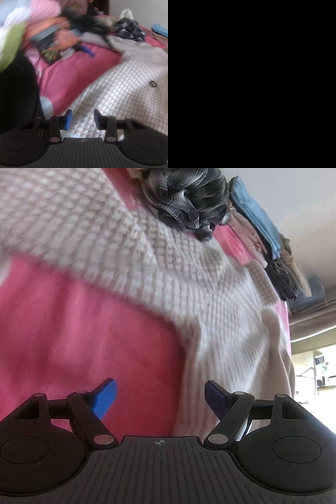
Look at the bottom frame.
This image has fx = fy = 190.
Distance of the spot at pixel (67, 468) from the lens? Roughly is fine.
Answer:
about 4 centimeters
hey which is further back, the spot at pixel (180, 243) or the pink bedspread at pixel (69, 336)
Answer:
the spot at pixel (180, 243)
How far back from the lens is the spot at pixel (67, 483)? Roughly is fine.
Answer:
about 4 centimeters
